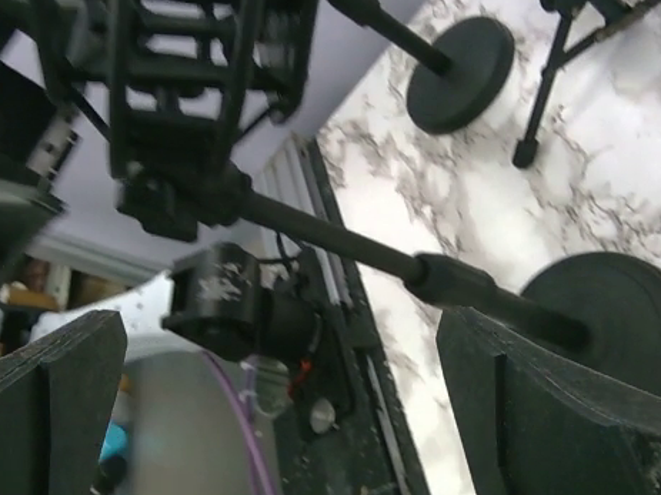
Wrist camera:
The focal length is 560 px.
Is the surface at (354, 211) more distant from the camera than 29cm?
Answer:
Yes
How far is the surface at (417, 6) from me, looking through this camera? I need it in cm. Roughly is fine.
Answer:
Roughly 63cm.
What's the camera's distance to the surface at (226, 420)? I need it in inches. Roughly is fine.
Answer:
I'd estimate 25in.
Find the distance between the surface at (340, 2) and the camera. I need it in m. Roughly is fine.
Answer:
It's about 0.42m away.
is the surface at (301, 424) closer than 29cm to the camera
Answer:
No
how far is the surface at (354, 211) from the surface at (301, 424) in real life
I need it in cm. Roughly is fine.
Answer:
About 21cm apart.
